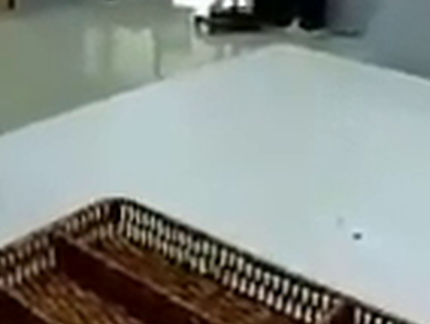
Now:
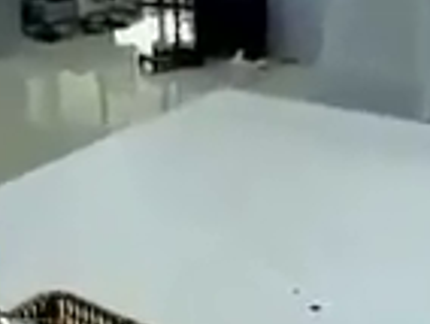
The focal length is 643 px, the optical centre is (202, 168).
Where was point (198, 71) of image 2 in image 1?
[254, 35]
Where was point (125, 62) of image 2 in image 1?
[182, 22]
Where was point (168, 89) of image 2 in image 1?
[223, 48]
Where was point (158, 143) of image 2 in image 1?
[217, 87]
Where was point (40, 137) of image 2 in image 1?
[95, 87]
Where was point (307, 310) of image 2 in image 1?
[349, 237]
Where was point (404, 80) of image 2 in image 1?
out of view
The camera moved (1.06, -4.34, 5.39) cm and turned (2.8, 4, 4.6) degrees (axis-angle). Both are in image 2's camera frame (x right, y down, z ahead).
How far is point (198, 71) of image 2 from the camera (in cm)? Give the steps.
Match in image 1: (254, 35)
Lens distortion: small
Corrected for the turn = (254, 35) rotated by (-2.8, -4, -4.6) degrees = (199, 66)
Parallax in y = 66 - 71 = -5 px, too small to triangulate
Depth by eye ≈ 443.4 cm
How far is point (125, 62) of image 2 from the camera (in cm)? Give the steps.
Match in image 1: (182, 22)
Lens distortion: small
Corrected for the turn = (182, 22) rotated by (-2.8, -4, -4.6) degrees = (127, 58)
Parallax in y = 58 - 62 = -4 px, too small to triangulate
Depth by eye ≈ 474.0 cm
